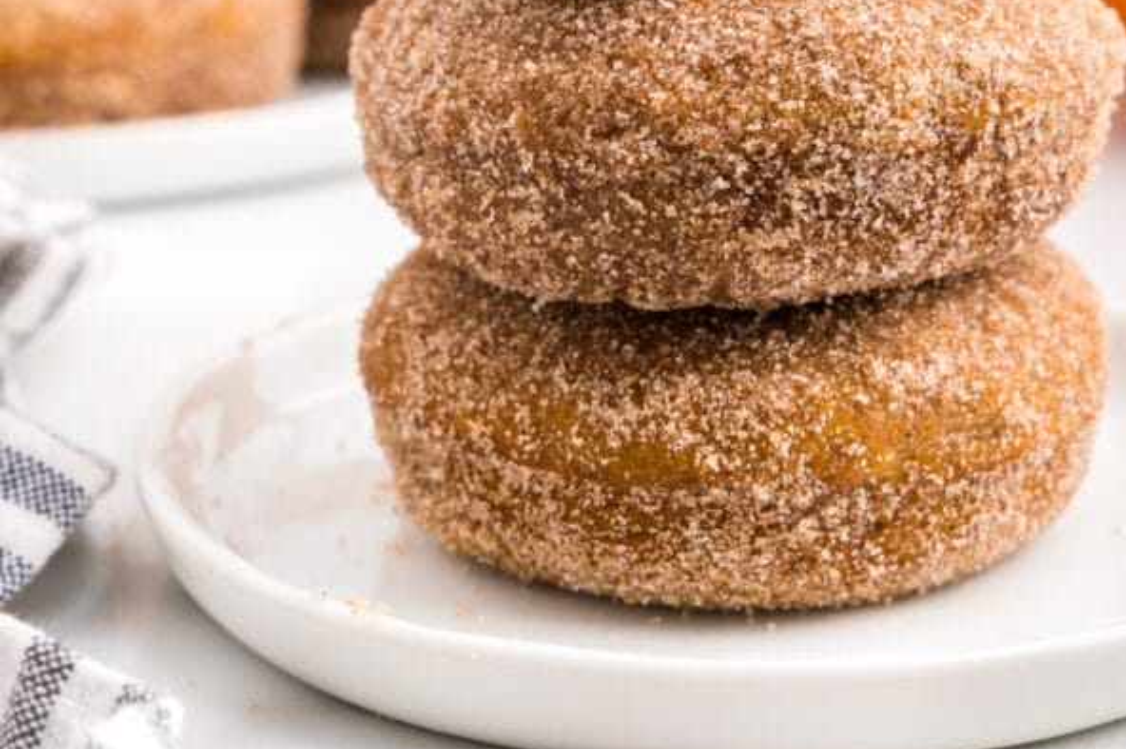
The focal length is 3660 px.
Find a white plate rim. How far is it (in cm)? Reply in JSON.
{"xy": [839, 666], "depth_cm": 37.4}
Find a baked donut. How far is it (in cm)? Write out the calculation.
Location: (735, 122)
Edge pixels: (364, 134), (1111, 111)
Size in the image = √((1111 − 364)² + (134 − 111)²) = 747 px
Actual size ≈ 8.3 cm
Depth = focal length × actual size / size in the image = 3660 × 8.3 / 747 = 40.7 cm
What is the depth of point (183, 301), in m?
0.539
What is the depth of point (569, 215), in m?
0.403
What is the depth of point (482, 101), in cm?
40.7
